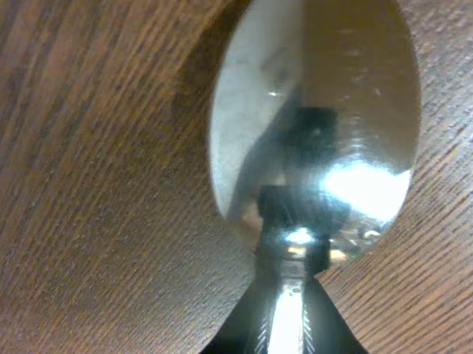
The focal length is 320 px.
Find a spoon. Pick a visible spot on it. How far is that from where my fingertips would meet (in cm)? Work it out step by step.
Where the fingertips would meet: at (282, 293), depth ≈ 9.5 cm
Spoon: at (315, 128), depth ≈ 7.0 cm
Forward = object depth − fingertip depth = 7.0 − 9.5 = -2.5 cm
Right of the fingertips ≈ 0.7 cm
Down from the fingertips ≈ -4.5 cm
Straight-line distance = √(forward² + right² + down²) = √((-2.5)² + 0.7² + (-4.5)²) = 5.2 cm
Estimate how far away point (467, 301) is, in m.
0.095
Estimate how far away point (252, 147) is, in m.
0.072
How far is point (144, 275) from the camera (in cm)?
9.4
